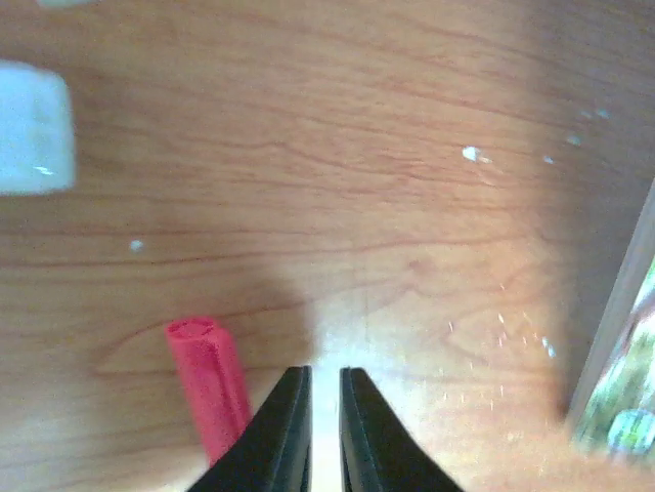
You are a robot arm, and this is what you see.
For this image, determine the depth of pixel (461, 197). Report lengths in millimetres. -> 115 mm
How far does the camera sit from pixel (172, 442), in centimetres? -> 9.6 cm
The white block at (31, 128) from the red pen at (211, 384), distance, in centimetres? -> 6.3 cm
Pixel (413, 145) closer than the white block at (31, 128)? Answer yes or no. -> No
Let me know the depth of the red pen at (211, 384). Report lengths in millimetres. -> 87 mm
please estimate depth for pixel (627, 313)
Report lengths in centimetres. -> 13.1 cm
